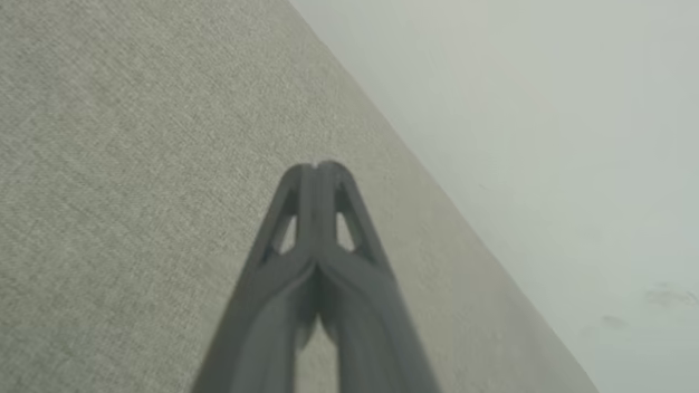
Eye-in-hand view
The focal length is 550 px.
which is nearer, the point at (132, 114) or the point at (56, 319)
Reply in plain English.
The point at (132, 114) and the point at (56, 319) differ in depth, and the closer of them is the point at (56, 319).
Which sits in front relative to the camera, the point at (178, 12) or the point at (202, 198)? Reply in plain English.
Between the point at (202, 198) and the point at (178, 12), the nearer to the camera turns out to be the point at (202, 198).
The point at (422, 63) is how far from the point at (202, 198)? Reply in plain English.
The segment joining the point at (202, 198) and the point at (422, 63) has a length of 44.4 centimetres.
